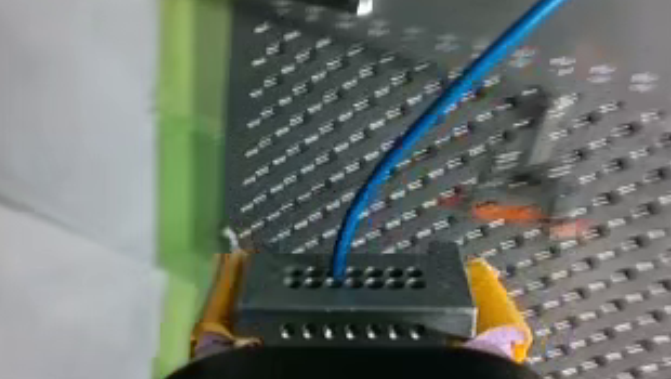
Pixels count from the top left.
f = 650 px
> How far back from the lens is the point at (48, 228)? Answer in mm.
517 millimetres
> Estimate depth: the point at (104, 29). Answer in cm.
43.4 centimetres
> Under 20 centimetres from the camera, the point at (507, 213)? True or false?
false
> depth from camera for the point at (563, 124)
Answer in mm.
345 millimetres
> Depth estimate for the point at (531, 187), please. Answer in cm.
36.3 centimetres
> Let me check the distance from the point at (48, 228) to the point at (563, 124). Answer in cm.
39.2 centimetres
